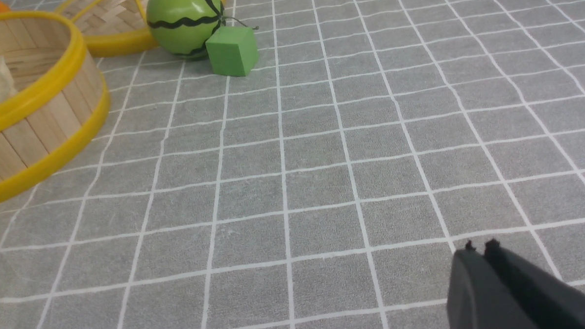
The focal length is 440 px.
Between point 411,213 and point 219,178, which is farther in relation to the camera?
point 219,178

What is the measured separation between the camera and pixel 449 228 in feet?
0.860

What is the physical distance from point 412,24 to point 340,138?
0.189m

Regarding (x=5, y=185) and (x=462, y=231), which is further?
(x=5, y=185)

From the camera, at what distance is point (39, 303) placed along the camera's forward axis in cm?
26.6

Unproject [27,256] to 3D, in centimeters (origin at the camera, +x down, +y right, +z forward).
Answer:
(6.0, -17.4, 29.6)

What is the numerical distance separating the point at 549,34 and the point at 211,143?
12.54 inches

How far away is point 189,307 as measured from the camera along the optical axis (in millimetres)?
249

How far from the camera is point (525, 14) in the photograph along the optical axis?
0.435 meters

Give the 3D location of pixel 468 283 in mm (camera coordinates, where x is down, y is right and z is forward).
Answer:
(25, 37, 92)

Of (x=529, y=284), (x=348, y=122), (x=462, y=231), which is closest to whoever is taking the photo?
(x=529, y=284)

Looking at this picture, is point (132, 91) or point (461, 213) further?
point (132, 91)

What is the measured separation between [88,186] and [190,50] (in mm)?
170

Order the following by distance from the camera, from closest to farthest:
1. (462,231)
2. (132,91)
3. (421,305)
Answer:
(421,305)
(462,231)
(132,91)

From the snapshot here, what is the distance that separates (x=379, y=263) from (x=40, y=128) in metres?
0.265

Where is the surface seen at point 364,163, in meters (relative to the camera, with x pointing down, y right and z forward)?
(-0.001, 0.051, 0.314)

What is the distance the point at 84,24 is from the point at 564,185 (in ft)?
1.651

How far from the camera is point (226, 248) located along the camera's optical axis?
0.276 metres

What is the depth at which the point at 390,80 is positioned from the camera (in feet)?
1.269

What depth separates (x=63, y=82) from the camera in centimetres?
34.7

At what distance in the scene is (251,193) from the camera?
30.9cm

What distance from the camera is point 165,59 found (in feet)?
1.546

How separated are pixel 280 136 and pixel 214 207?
8.2 cm
